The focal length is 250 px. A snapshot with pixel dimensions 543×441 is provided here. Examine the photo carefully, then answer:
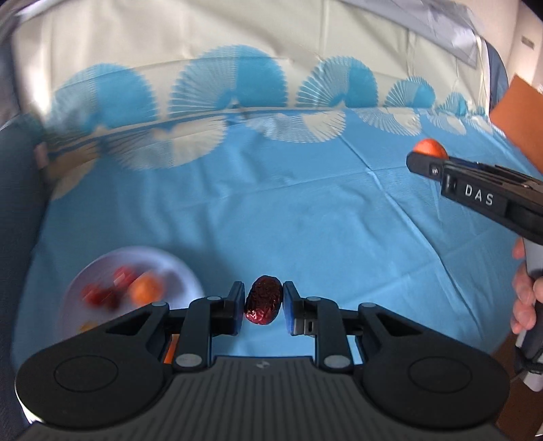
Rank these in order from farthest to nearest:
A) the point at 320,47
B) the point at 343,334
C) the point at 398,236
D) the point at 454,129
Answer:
the point at 454,129
the point at 320,47
the point at 398,236
the point at 343,334

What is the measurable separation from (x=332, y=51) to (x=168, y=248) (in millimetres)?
581

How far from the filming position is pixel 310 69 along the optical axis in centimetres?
52.1

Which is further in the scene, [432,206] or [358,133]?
[358,133]

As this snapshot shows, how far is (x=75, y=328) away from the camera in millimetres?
230

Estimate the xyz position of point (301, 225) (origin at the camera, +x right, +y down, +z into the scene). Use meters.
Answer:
(0.054, -0.001, 0.370)

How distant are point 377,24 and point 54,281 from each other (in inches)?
36.02

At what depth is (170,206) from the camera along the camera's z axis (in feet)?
1.26

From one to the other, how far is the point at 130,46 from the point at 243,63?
0.25 metres

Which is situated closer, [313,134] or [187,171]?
[187,171]

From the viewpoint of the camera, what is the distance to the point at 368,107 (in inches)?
25.09

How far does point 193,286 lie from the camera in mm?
273

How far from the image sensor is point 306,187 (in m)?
0.42

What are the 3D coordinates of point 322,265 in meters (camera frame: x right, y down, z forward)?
(0.077, 0.053, 0.328)

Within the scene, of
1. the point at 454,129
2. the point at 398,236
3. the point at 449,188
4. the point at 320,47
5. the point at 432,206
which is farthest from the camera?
the point at 454,129

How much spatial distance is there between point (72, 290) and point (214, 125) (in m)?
0.43

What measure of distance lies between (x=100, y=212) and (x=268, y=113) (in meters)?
0.42

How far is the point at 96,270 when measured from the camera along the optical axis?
0.28m

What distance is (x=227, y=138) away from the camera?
501 millimetres

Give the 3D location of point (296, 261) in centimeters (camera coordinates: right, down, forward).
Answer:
(4.2, 4.7, 33.1)

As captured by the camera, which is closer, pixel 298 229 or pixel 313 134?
pixel 298 229

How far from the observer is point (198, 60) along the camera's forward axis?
432mm

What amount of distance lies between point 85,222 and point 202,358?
0.41 m
